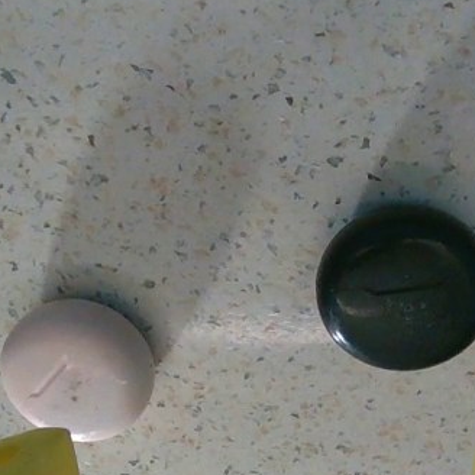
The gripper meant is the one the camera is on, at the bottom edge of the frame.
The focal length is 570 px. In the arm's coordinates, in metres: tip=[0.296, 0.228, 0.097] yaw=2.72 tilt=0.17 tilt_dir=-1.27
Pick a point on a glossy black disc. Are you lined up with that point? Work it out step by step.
Glossy black disc: at (406, 287)
Going straight down, the gripper lands at: (303, 265)
Offset right in the picture ≈ 0.028 m
Offset up in the picture ≈ 0.002 m
Picture right, in the arm's axes = (cos(yaw), sin(yaw)) = (cos(2.72), sin(2.72)) = (-0.912, 0.409)
Picture up, in the arm's axes = (-sin(yaw), cos(yaw)) = (-0.409, -0.912)
Move = offset right * picture right + offset up * picture up = 0.028 * (-0.912, 0.409) + 0.002 * (-0.409, -0.912) = (-0.026, 0.010) m
Goal = tip + move = (0.296, 0.228) + (-0.026, 0.010) = (0.270, 0.238) m
Distance to move = sqrt((-0.026)^2 + 0.010^2) = 0.028 m
Lined up (within 0.02 m)? 0.028 >= 0.02, so no
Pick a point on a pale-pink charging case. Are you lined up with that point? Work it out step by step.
Pale-pink charging case: at (77, 368)
Going straight down, the gripper lands at: (303, 265)
Offset right in the picture ≈ -0.068 m
Offset up in the picture ≈ -0.028 m
Picture right, in the arm's axes = (cos(yaw), sin(yaw)) = (cos(2.72), sin(2.72)) = (-0.912, 0.409)
Picture up, in the arm's axes = (-sin(yaw), cos(yaw)) = (-0.409, -0.912)
Move = offset right * picture right + offset up * picture up = -0.068 * (-0.912, 0.409) + (-0.028) * (-0.409, -0.912) = (0.073, -0.002) m
Goal = tip + move = (0.296, 0.228) + (0.073, -0.002) = (0.369, 0.226) m
Distance to move = sqrt(0.073^2 + (-0.002)^2) = 0.073 m
Lined up (within 0.02 m)? 0.073 >= 0.02, so no
